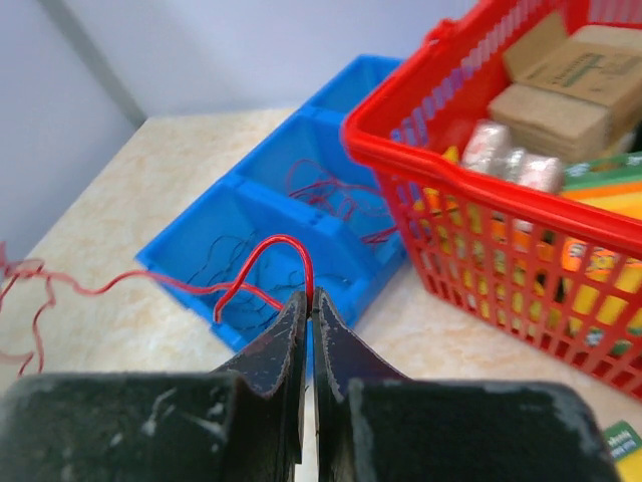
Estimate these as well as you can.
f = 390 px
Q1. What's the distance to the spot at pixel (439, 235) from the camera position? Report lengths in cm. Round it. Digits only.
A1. 33

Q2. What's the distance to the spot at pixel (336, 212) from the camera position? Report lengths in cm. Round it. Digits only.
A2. 57

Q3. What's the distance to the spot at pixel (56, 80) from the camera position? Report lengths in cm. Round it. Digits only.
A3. 81

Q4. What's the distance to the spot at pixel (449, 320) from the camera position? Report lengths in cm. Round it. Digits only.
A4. 43

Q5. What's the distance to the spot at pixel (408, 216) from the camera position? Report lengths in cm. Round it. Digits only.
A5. 33

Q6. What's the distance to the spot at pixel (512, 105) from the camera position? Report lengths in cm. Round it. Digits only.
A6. 39

